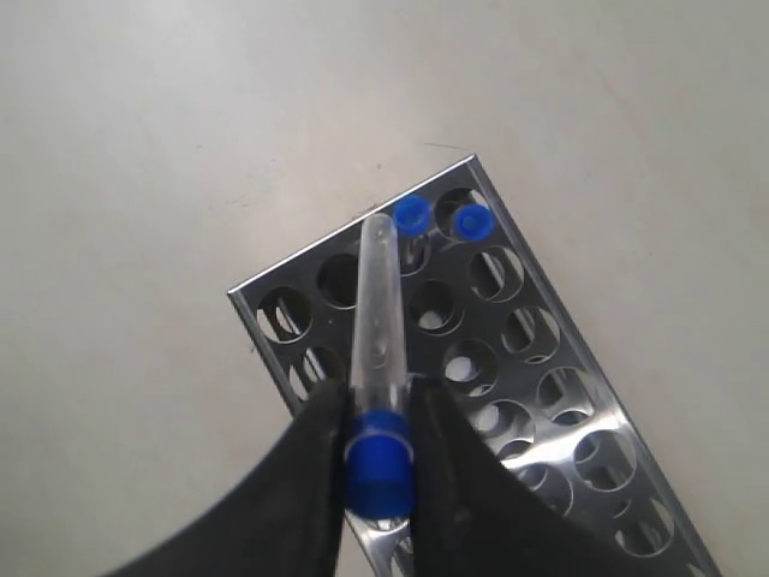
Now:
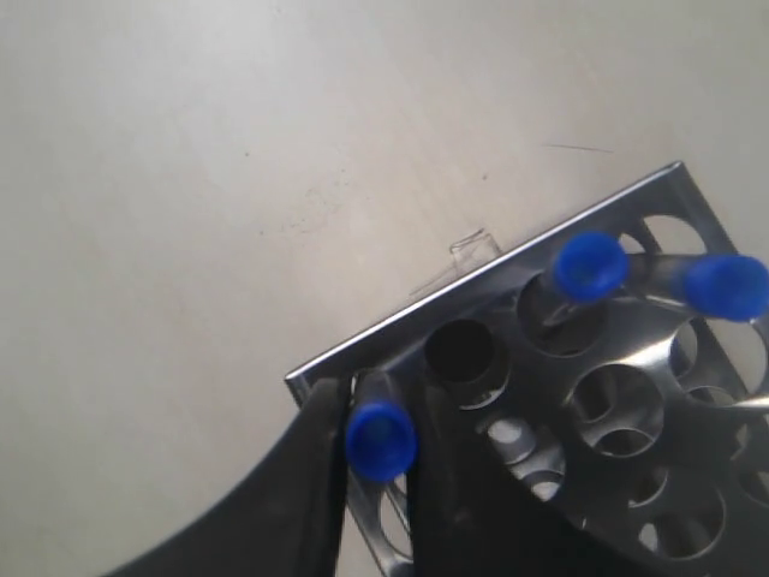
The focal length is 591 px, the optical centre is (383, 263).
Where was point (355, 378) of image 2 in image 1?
[273, 290]
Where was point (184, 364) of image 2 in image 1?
[150, 307]
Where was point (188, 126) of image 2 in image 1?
[152, 124]
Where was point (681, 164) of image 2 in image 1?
[475, 155]
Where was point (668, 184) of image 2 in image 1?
[468, 169]
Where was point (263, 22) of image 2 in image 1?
[212, 45]
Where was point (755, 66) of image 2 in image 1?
[568, 90]
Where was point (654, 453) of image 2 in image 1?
[457, 333]
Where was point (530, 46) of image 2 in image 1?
[412, 70]
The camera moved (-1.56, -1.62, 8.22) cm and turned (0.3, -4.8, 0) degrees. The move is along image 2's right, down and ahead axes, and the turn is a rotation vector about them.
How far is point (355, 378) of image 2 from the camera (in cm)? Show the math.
In image 1: (273, 290)
Lens distortion: small
Without the rotation = (273, 290) rotated by (-0.3, 4.8, 0) degrees = (324, 293)
Disparity in y = 293 - 378 = -85 px
Pixels from centre = 293 - 263 = 30 px
Depth = (focal length * move down - pixels from centre * move ahead) / disparity = (591 * (-1.62) - 30 * 8.22) / (-85) = (-957.42 - 246.6) / (-85) = -1204.02 / (-85) = 14.2 cm
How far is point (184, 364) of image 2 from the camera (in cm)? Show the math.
In image 1: (150, 307)
Lens distortion: small
Without the rotation = (150, 307) rotated by (-0.3, 4.8, 0) degrees = (205, 309)
Disparity in y = 309 - 364 = -55 px
Pixels from centre = 309 - 263 = 46 px
Depth = (focal length * move down - pixels from centre * move ahead) / disparity = (591 * (-1.62) - 46 * 8.22) / (-55) = (-957.42 - 378.12) / (-55) = -1335.54 / (-55) = 24.3 cm
